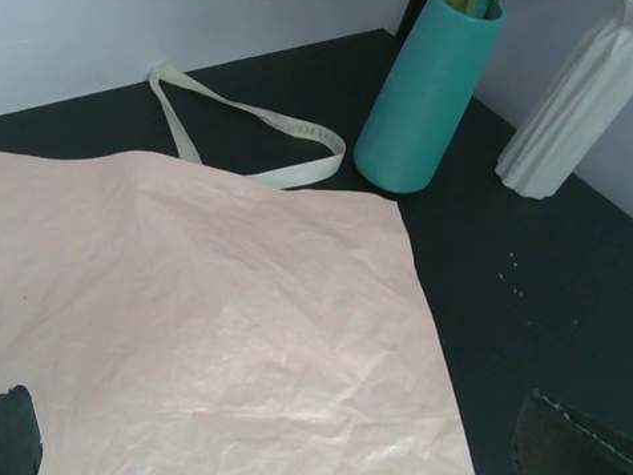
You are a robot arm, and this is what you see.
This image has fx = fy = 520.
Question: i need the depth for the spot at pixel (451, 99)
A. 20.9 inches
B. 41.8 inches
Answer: A

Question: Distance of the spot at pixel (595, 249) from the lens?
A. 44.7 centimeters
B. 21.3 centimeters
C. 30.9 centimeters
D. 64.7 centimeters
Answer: D

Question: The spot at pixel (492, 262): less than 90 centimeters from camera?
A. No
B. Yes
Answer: B

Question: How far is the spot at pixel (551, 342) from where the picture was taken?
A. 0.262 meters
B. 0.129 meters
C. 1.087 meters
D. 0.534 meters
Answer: D

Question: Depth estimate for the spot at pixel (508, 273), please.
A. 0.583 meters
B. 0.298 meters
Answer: A

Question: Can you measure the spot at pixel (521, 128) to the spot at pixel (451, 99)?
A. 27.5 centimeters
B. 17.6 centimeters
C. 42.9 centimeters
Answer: B

